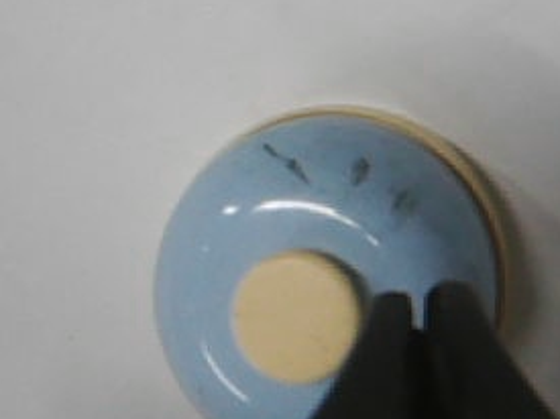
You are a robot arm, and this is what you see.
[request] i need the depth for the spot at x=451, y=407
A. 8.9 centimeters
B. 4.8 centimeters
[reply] A
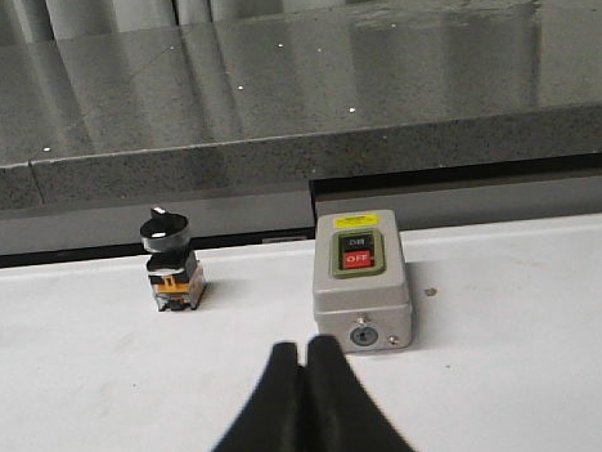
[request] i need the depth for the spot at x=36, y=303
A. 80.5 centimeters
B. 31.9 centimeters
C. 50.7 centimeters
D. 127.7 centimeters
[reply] C
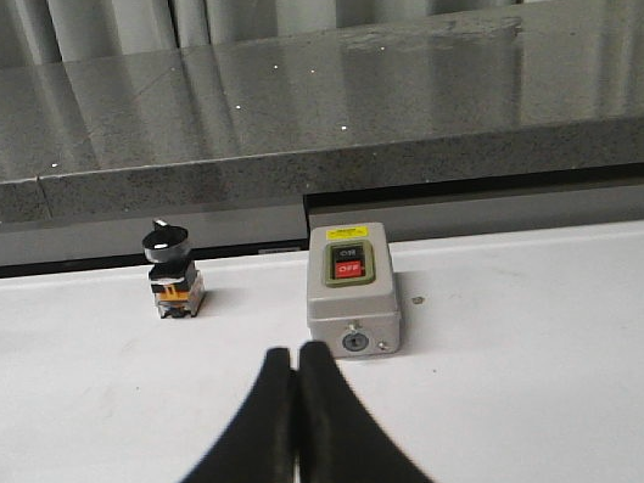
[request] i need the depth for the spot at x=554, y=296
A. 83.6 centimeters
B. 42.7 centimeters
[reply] B
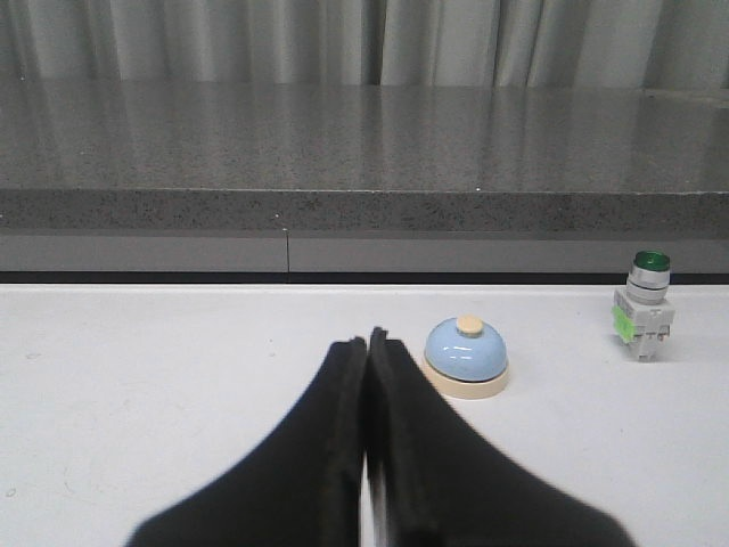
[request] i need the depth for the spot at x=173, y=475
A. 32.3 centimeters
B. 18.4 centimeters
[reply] A
